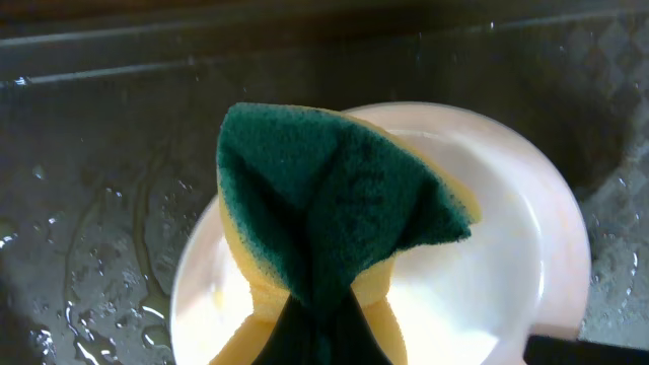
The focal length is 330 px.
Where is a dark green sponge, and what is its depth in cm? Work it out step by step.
Pixel: (337, 201)
Endpoints: (242, 234), (394, 145)
Size in pixels = √((394 - 242)² + (234 - 145)²) = 176 px
True size ≈ 4.5 cm
Depth = focal length · true size / size in pixels = 330 · 4.5 / 176 = 8.4 cm
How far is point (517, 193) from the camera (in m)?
0.15
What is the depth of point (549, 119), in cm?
15.2
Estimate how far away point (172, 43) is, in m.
0.13
